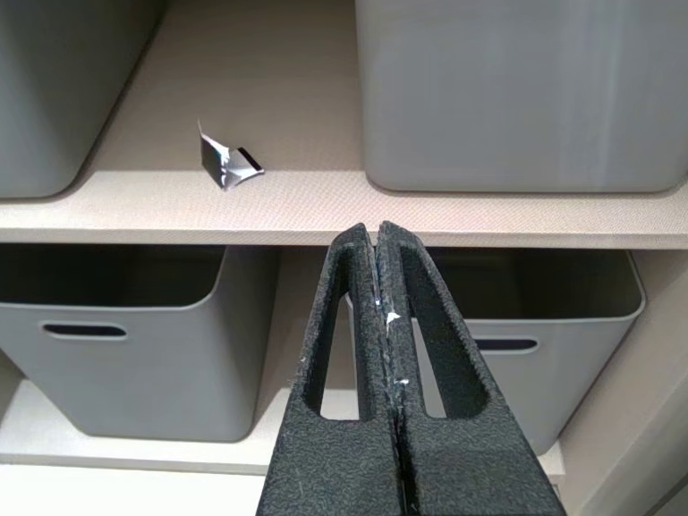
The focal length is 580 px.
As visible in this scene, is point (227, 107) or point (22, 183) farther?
point (227, 107)

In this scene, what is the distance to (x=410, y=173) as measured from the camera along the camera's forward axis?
41.0 cm

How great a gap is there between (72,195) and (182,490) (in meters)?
0.447

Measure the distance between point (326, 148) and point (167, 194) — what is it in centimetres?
13.1

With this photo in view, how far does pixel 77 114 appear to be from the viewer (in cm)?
43.3

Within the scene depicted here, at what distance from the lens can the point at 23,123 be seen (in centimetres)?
37.9

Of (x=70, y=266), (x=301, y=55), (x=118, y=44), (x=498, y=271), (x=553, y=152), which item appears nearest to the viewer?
(x=553, y=152)

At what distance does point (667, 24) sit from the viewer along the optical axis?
32.1cm

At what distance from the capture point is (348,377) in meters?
0.801

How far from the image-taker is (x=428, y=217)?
417mm

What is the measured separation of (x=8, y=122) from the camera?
1.227 ft

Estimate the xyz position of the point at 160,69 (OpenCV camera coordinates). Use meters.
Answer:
(-0.180, -0.184, 0.561)

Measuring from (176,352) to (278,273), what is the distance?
33.4cm

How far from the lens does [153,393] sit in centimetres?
62.5

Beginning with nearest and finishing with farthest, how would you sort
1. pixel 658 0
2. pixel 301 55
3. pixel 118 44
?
1. pixel 658 0
2. pixel 118 44
3. pixel 301 55

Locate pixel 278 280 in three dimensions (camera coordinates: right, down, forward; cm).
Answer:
(-10.2, 3.3, 88.1)

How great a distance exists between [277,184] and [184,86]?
17.3cm

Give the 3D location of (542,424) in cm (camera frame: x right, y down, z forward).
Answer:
(21.8, 18.4, 64.9)

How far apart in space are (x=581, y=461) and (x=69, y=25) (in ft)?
2.147

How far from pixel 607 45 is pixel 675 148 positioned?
0.341 feet

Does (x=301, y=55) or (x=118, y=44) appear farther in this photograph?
(x=301, y=55)

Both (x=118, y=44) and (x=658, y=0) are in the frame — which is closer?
(x=658, y=0)

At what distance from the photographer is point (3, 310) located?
512 millimetres
